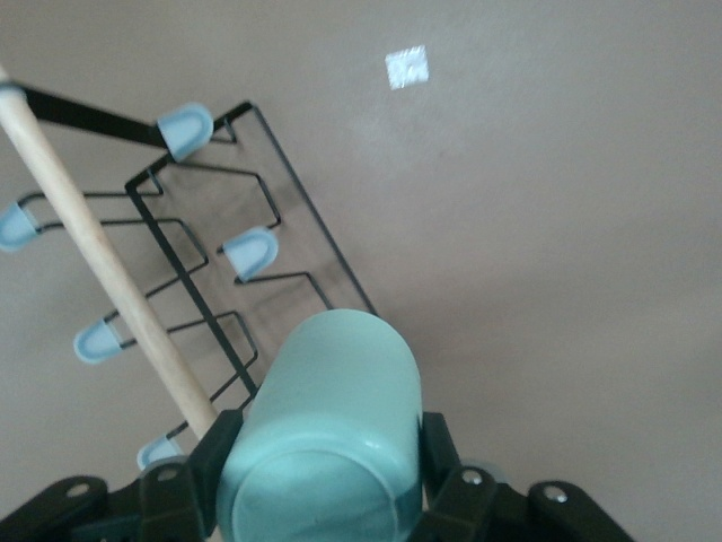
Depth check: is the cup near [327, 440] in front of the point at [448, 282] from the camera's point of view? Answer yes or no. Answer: Yes
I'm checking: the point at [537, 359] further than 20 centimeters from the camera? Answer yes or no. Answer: Yes
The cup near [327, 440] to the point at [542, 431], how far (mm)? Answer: 310 millimeters
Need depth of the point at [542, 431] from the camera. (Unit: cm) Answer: 36.1 centimeters
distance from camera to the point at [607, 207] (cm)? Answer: 32.8 centimeters
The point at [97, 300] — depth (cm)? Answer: 39.6 centimeters
